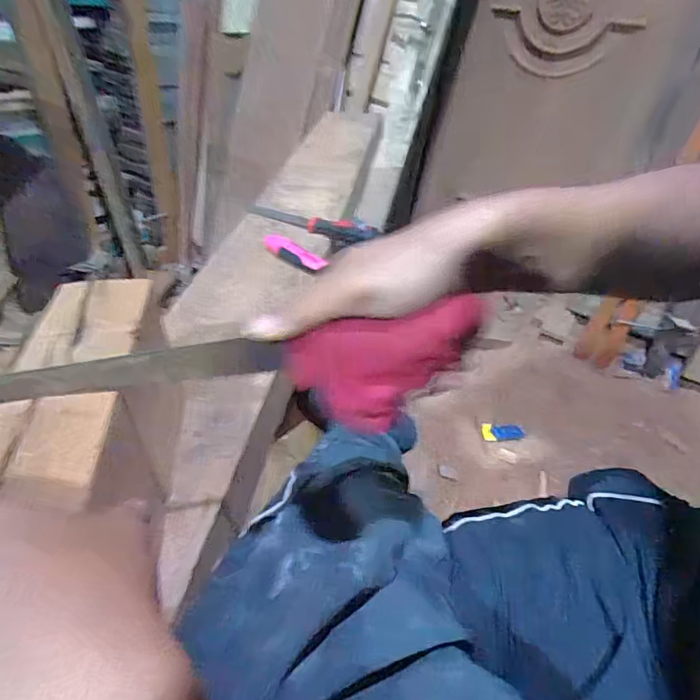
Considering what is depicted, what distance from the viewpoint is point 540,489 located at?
1294 millimetres

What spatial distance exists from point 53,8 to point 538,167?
1615mm

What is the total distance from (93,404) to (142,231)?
203.4cm

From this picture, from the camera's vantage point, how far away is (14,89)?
1.470 meters

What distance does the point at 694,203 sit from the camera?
29.4 centimetres

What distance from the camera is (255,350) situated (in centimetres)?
25.3

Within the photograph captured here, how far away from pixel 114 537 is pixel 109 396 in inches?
4.14

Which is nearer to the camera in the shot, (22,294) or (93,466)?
(93,466)

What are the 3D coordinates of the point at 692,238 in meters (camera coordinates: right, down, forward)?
(0.219, -0.071, 0.299)

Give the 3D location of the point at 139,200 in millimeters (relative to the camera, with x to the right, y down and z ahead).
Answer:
(-882, -626, 1966)

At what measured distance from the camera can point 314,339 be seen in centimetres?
24.7

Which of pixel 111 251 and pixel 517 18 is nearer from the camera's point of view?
pixel 517 18

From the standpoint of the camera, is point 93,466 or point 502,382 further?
point 502,382

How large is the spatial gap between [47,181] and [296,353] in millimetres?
1857

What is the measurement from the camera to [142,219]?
79.21 inches

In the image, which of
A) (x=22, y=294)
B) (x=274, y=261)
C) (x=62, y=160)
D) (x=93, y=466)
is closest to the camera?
(x=93, y=466)

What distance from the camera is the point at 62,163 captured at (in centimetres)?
168.4

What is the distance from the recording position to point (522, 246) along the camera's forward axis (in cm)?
26.5

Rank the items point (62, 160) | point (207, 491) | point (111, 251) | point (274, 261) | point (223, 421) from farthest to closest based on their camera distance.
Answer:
point (111, 251), point (62, 160), point (274, 261), point (223, 421), point (207, 491)

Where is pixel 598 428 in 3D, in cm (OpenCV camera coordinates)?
(75.1, 23.6, 141.5)

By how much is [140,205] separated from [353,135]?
51.62 inches

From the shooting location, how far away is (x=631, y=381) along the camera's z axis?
1548 millimetres

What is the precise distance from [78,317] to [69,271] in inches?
63.76
